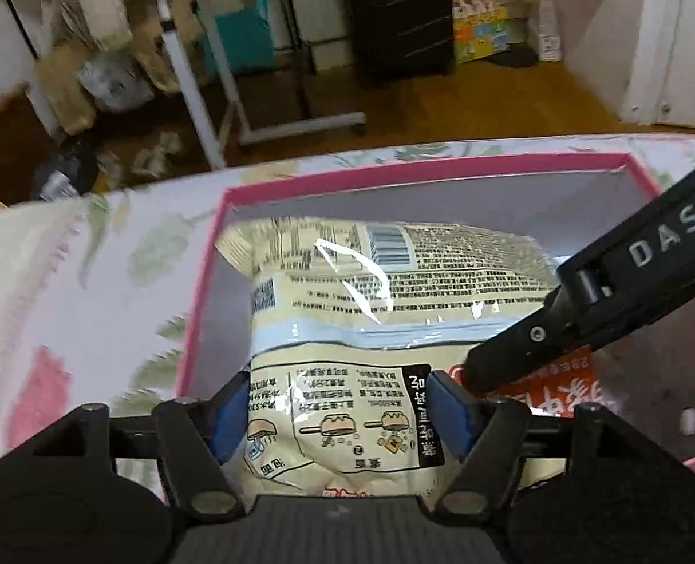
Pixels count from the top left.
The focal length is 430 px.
The camera's distance to the surface at x=75, y=95 comes out to 117.4 centimeters.
Measured from the camera, the farther of the surface at x=158, y=104 and the surface at x=53, y=350 is the surface at x=158, y=104.
The distance from the camera to the surface at x=403, y=50 is 129.9 centimeters.
Between the surface at x=664, y=127 and the surface at x=357, y=519, the one that lies farther from the camera is the surface at x=664, y=127.
The estimated depth of the surface at x=374, y=117 from the camera is 126.2 centimeters.
The vector from the surface at x=158, y=104 to the surface at x=75, y=95 has a length of 32.1 centimeters.
